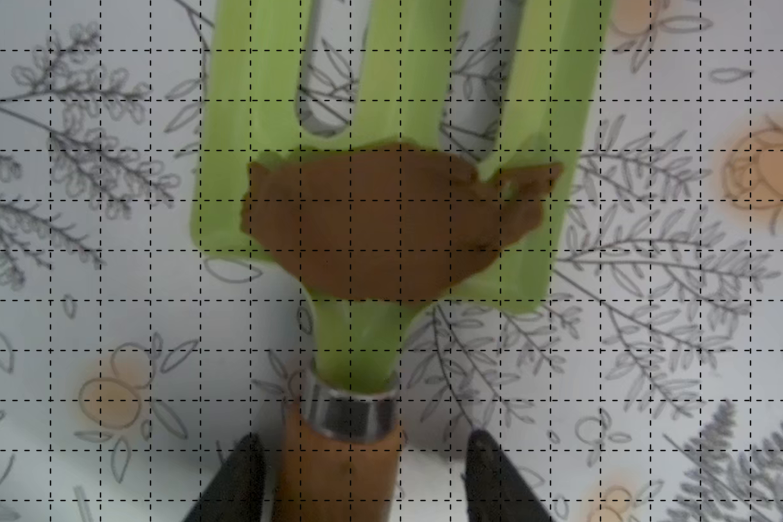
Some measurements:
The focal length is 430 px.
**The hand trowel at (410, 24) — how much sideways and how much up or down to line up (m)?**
0.008 m right, then 0.081 m up

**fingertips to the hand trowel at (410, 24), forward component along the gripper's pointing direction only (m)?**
Around 0.015 m

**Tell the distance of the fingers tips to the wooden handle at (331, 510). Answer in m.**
Around 0.018 m

